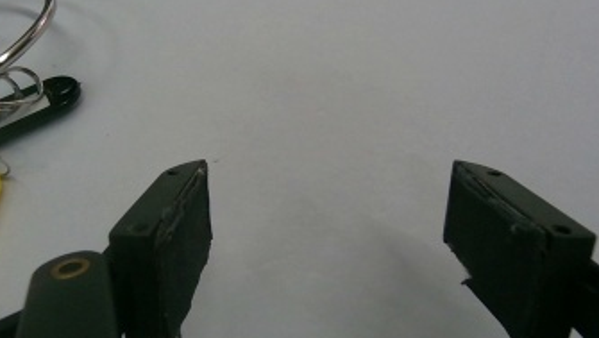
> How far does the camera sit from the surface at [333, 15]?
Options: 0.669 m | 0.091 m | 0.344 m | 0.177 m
0.177 m
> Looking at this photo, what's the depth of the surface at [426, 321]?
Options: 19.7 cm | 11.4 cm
11.4 cm
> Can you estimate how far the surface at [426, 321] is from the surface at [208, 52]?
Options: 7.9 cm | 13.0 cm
13.0 cm
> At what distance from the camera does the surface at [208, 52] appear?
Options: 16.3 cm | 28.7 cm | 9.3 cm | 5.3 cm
16.3 cm
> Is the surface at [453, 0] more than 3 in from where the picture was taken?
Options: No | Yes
Yes
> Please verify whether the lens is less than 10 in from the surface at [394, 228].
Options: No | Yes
Yes
